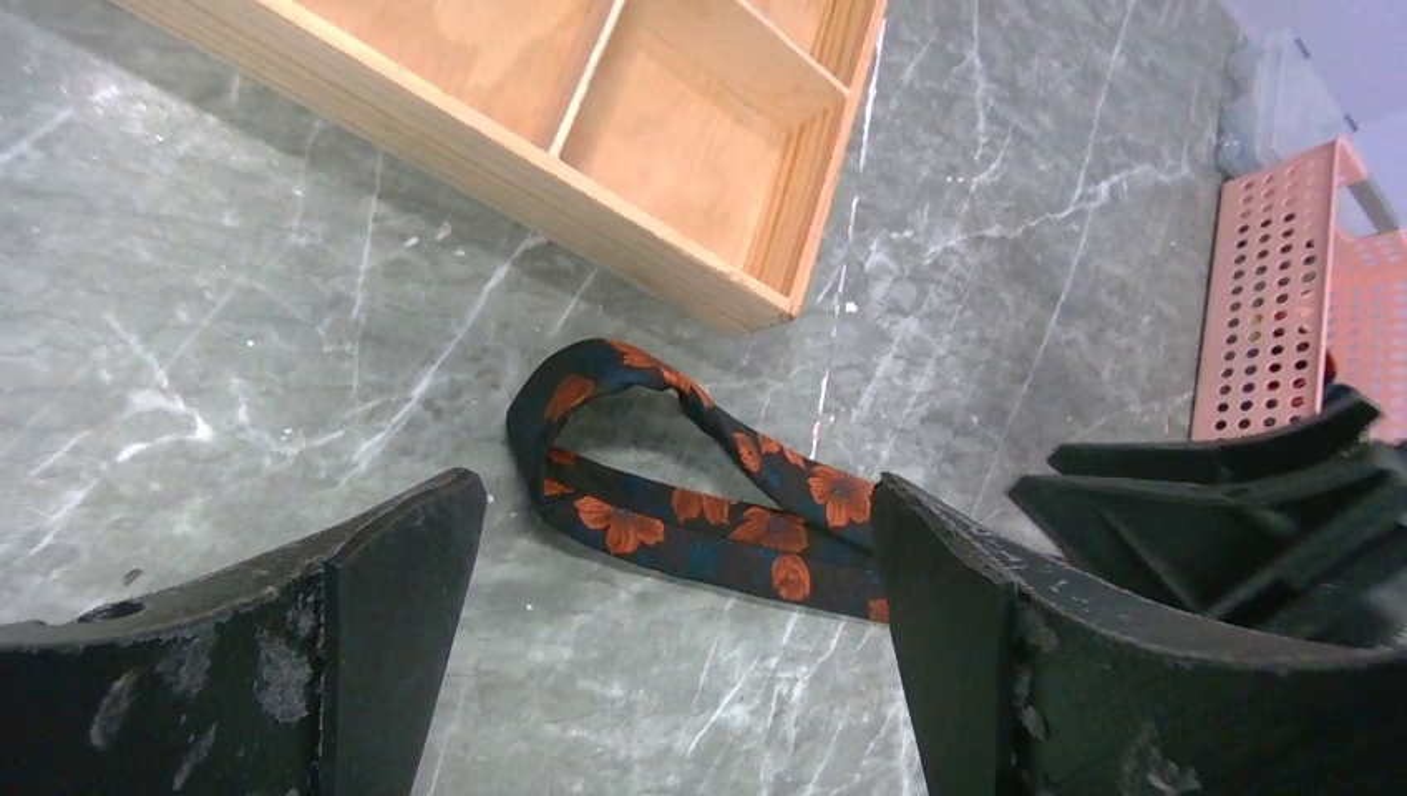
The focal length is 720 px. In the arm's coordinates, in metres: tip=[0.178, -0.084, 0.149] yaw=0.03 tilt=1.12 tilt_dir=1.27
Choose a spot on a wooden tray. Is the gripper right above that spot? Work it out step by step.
Wooden tray: pixel (632, 120)
Where the gripper would land: (475, 488)
Error right in the picture ≈ 0.058 m
Error up in the picture ≈ 0.160 m
Picture right, in the arm's axes = (cos(yaw), sin(yaw)) = (cos(0.03), sin(0.03)) = (1.000, 0.030)
Picture up, in the arm's axes = (-sin(yaw), cos(yaw)) = (-0.030, 1.000)
Move = error right × picture right + error up × picture up = 0.058 × (1.000, 0.030) + 0.160 × (-0.030, 1.000) = (0.053, 0.162) m
Target = tip + move = (0.178, -0.084) + (0.053, 0.162) = (0.231, 0.078) m
Length of the move = √(0.053² + 0.162²) = 0.170 m
Lined up (within 0.02 m)? 0.170 ≥ 0.02, so no
